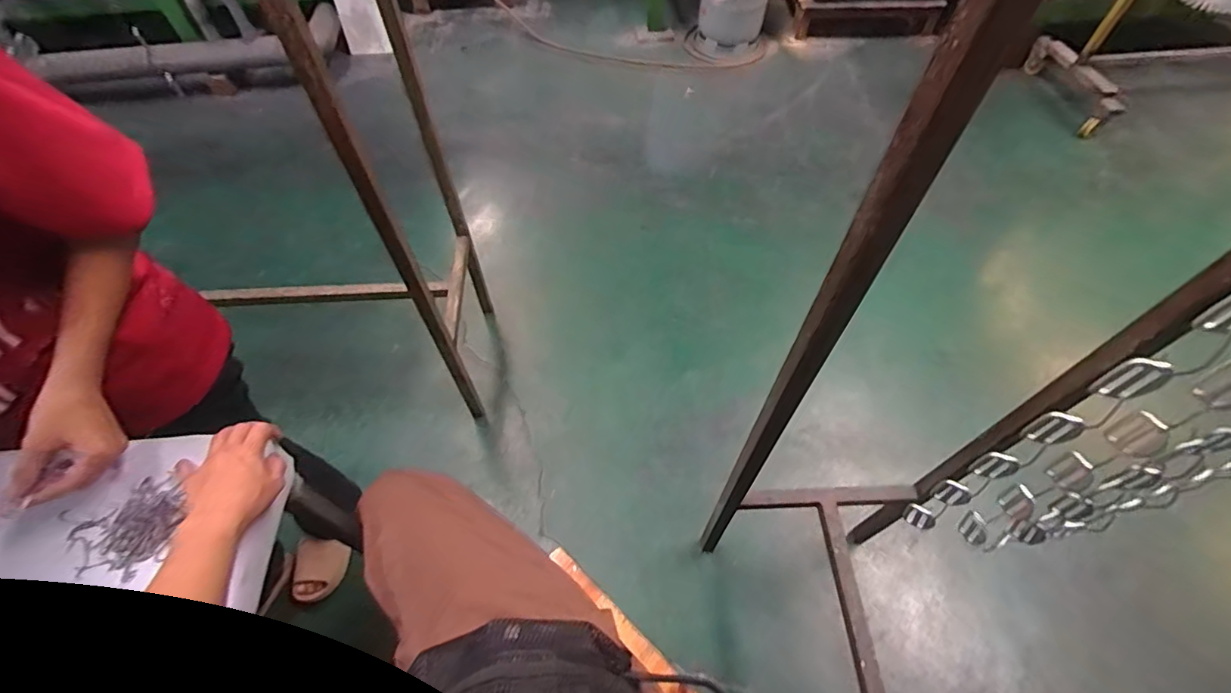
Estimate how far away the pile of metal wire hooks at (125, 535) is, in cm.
53.7
